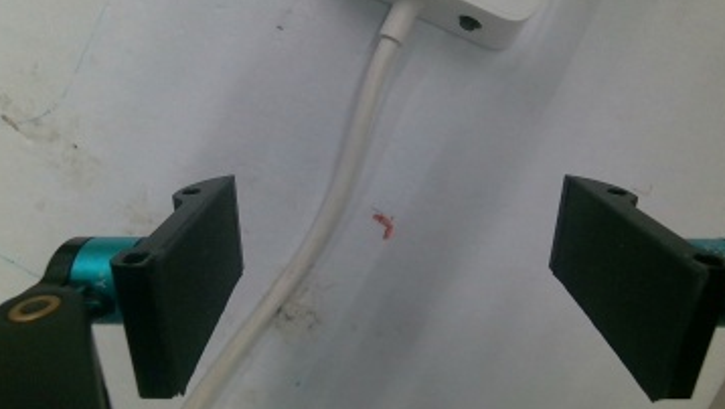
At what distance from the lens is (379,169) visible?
18.2cm

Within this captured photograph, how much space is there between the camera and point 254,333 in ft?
0.611

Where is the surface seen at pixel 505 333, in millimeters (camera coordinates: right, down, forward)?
(58, 52, 179)

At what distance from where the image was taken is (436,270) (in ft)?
0.593

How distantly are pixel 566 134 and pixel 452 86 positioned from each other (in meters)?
0.049

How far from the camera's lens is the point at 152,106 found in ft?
0.624

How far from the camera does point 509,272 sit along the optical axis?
0.178 metres

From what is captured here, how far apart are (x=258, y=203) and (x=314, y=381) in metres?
0.079

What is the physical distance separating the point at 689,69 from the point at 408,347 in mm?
157

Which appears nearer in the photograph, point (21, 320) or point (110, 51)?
point (21, 320)

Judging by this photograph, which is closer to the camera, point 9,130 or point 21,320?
point 21,320

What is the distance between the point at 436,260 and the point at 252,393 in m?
0.097

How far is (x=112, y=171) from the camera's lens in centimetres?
19.2

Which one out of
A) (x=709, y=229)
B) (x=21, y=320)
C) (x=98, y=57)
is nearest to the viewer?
(x=21, y=320)

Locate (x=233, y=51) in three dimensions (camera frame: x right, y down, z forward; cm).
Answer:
(-5.5, -6.6, 18.7)

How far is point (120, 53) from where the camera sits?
191mm

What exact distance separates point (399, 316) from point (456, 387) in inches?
1.45

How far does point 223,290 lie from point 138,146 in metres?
0.119

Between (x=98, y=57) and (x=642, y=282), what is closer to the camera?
(x=642, y=282)

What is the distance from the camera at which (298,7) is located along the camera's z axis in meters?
0.184

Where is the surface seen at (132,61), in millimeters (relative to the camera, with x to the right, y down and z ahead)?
(-101, -63, 191)

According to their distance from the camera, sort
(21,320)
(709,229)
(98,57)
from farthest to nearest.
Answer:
1. (98,57)
2. (709,229)
3. (21,320)

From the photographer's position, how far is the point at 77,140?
0.193 meters
